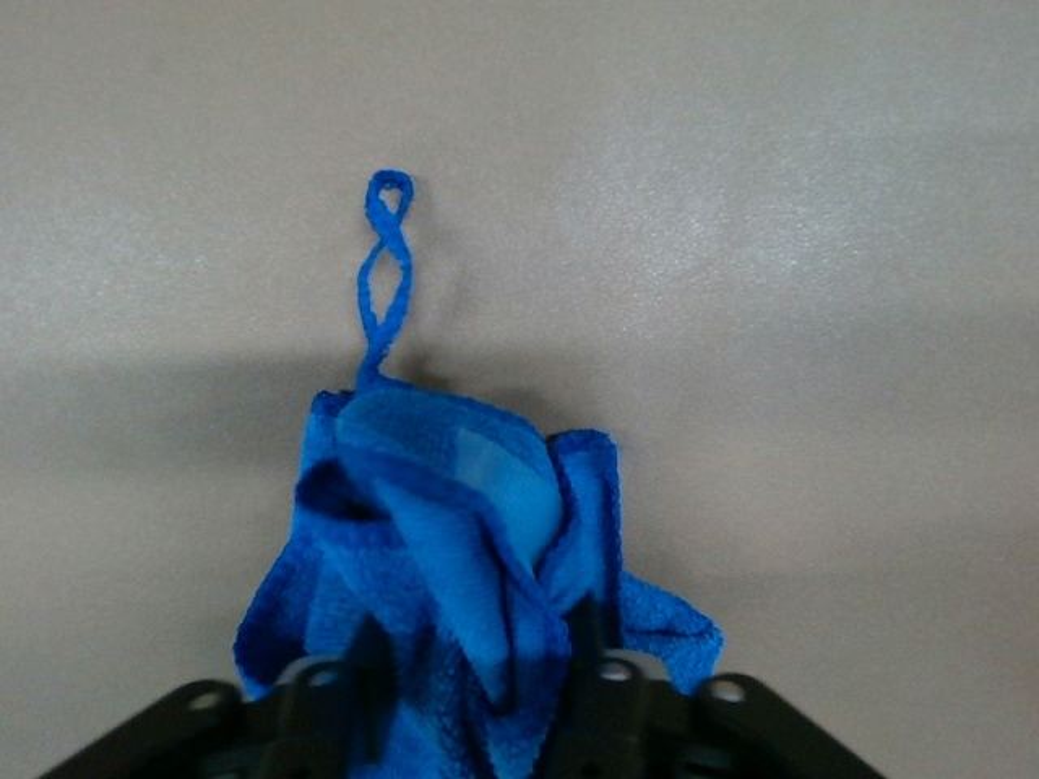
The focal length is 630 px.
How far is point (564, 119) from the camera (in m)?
0.15
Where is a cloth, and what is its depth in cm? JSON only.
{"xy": [460, 528], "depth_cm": 10.8}
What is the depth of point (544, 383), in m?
0.16
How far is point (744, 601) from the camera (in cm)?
16.3
